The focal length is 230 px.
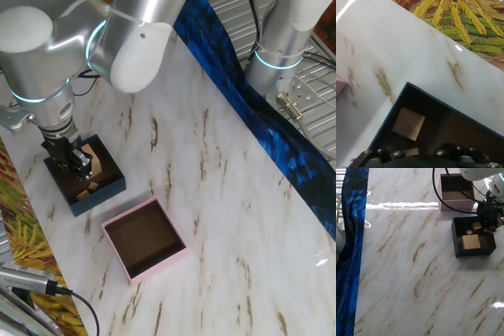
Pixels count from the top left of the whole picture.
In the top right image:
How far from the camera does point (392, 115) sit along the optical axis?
0.262m

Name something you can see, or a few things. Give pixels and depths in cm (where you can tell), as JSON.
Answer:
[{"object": "navy box", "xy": [472, 123]}, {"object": "little tan block", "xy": [408, 123], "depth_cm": 26.9}]

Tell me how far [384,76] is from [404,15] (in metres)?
0.087

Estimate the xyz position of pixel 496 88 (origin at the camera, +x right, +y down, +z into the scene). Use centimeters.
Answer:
(10.0, 0.6, 29.9)

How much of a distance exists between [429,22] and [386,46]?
67 mm

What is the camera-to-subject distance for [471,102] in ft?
0.980

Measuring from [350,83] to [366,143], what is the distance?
0.082 m

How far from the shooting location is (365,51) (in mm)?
310

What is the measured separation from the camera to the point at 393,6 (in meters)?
0.313

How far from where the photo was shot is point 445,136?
29.4cm

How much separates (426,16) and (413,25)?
0.85 inches

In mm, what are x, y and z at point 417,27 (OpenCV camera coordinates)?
(-4, -77, 310)

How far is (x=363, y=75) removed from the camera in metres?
0.308

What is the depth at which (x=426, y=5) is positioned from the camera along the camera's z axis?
0.312m

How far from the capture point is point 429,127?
0.970 ft
